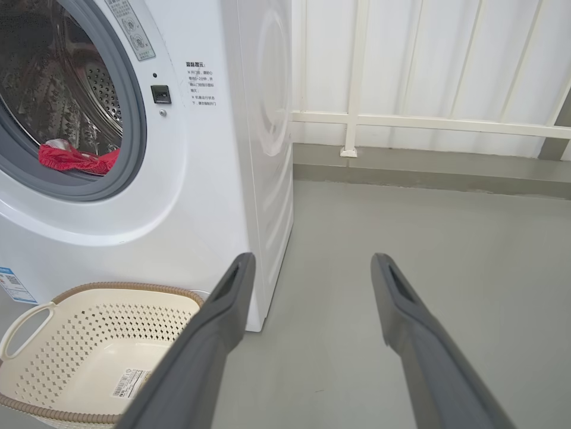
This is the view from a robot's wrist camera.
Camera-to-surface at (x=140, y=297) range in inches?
22.7 in
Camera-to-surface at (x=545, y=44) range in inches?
41.2 in
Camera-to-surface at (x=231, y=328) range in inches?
3.3 in
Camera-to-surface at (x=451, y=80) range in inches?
46.3 in
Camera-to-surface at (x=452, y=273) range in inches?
30.4 in
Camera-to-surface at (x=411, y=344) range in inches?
2.7 in
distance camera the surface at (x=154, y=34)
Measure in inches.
14.2 in
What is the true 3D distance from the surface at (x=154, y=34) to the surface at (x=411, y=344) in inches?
16.5 in
